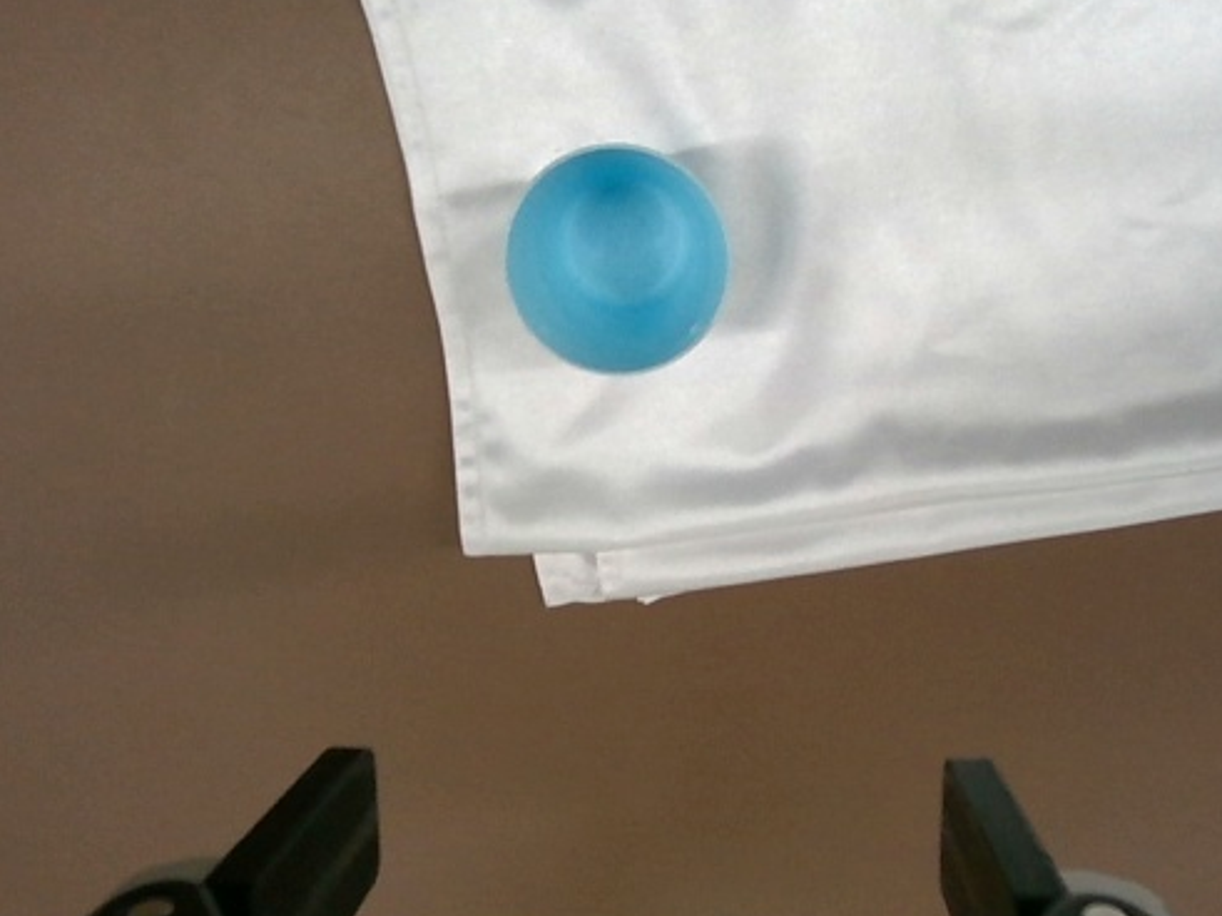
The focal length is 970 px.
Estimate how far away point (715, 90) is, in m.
0.38
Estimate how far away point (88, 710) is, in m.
0.47
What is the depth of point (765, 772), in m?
0.48
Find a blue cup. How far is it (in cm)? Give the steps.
Pixel: (618, 262)
Edge pixels: (582, 364), (652, 154)
Apparent span = √((652 - 582)² + (364 - 154)²) = 221 px
Physical span ≈ 7.3 cm
Depth = focal length · physical span / apparent span = 970 · 7.3 / 221 = 32.0 cm
